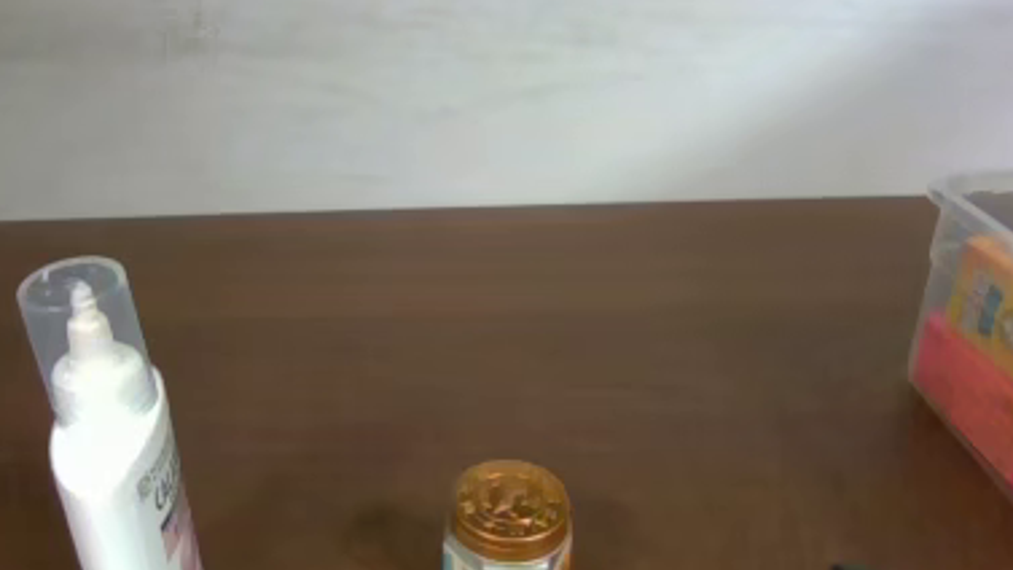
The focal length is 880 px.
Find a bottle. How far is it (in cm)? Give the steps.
Location: (114, 450)
Edge pixels: (58, 483), (179, 458)
Span in pixels = √((179 - 58)² + (483 - 458)²) = 124 px
True span ≈ 3.4 cm
Depth = focal length × true span / span in pixels = 880 × 3.4 / 124 = 24.1 cm
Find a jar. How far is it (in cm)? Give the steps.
Location: (509, 525)
Edge pixels: (444, 548), (570, 548)
Span in pixels = 570 - 444 = 126 px
True span ≈ 4.2 cm
Depth = focal length × true span / span in pixels = 880 × 4.2 / 126 = 29.3 cm
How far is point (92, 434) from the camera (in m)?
0.239
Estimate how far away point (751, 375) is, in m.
0.434
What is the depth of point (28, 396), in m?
0.441
